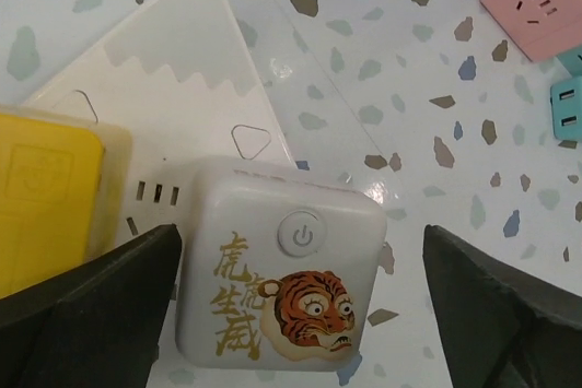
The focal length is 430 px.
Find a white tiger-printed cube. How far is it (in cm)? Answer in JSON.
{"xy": [283, 275], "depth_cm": 12.0}
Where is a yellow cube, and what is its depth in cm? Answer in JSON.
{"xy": [26, 194], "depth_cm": 10.0}
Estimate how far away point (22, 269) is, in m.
0.101
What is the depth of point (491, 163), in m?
0.269
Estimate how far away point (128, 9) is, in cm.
20.2
